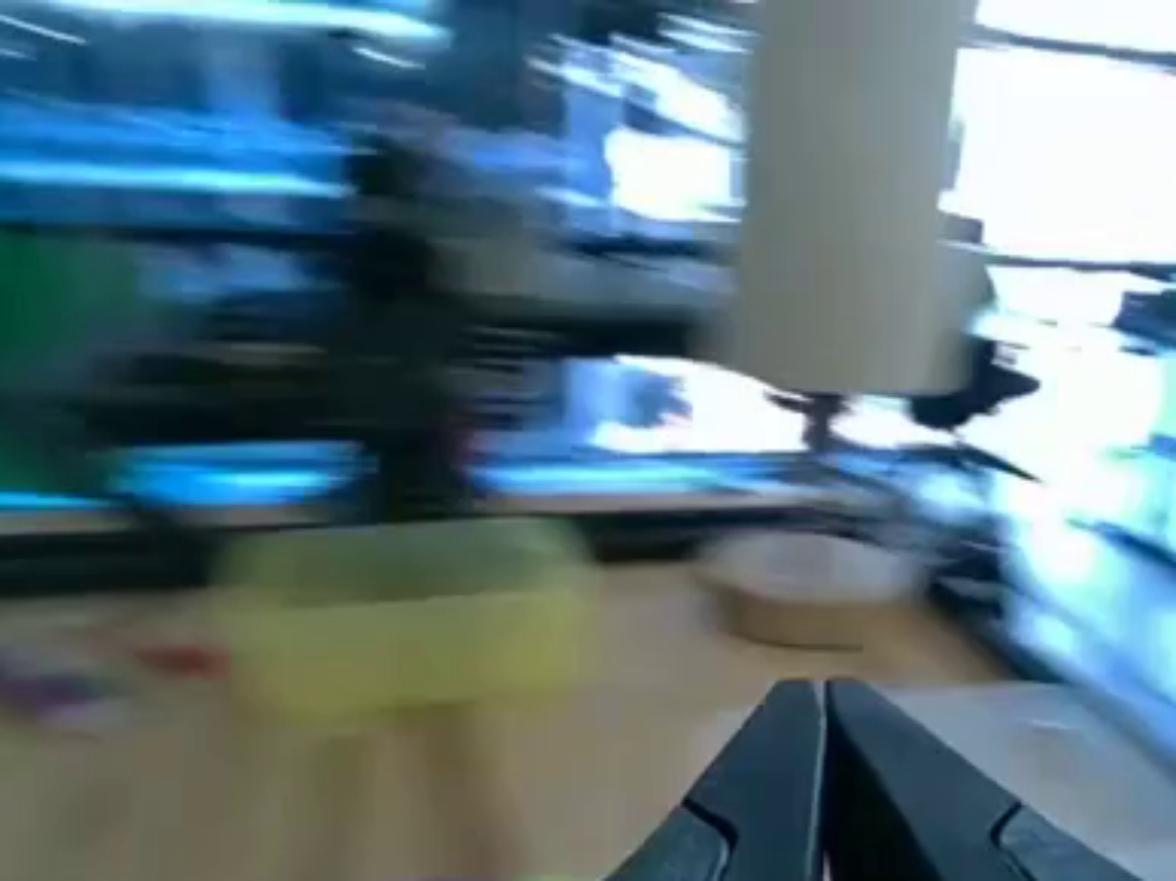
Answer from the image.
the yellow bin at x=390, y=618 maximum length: 7.5 inches
